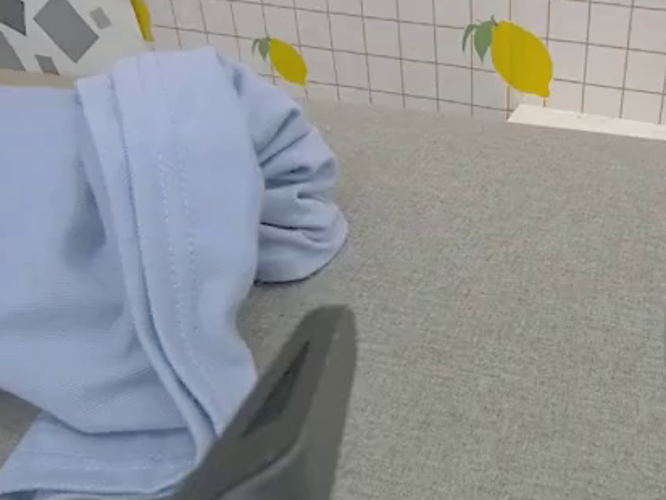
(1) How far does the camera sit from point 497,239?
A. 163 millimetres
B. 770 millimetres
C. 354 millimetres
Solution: C
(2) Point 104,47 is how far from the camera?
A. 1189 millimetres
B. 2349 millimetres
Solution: A
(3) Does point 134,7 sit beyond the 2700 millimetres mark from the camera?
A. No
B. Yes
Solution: A
